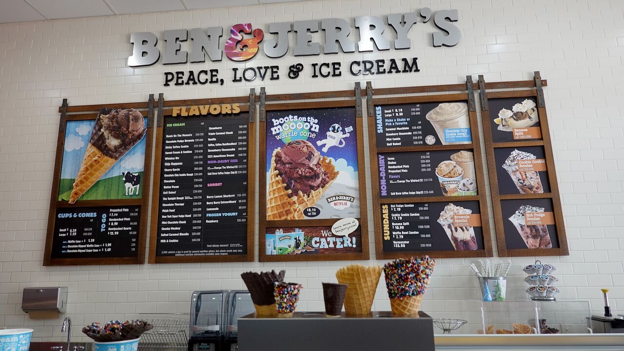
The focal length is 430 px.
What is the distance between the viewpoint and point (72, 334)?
3924mm

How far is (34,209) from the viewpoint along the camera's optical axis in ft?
14.0

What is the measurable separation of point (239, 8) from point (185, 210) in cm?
223

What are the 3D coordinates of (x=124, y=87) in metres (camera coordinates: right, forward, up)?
(-1.97, 4.52, 0.92)

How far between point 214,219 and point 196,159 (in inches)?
25.0

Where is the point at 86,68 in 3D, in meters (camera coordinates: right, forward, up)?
(-2.42, 4.62, 1.15)

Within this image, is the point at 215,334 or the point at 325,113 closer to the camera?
the point at 215,334

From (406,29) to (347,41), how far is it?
0.60m

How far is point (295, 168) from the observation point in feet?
13.5

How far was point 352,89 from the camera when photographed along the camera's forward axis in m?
4.29

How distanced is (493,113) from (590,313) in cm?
187

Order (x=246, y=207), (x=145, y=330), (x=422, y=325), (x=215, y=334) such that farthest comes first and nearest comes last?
(x=246, y=207) → (x=215, y=334) → (x=145, y=330) → (x=422, y=325)

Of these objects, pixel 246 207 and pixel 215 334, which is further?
pixel 246 207

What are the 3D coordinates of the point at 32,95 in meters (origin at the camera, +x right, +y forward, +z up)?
(-2.99, 4.60, 0.86)

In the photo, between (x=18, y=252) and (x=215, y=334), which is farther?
(x=18, y=252)

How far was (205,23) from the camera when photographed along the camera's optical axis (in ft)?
15.1

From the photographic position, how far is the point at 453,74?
4238 mm

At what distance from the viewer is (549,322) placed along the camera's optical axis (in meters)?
3.03

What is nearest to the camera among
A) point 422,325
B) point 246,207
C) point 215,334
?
point 422,325

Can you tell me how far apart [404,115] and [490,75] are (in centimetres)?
94

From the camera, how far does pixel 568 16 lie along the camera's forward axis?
4277mm

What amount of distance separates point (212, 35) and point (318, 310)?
2.98m

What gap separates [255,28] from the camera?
4547 millimetres
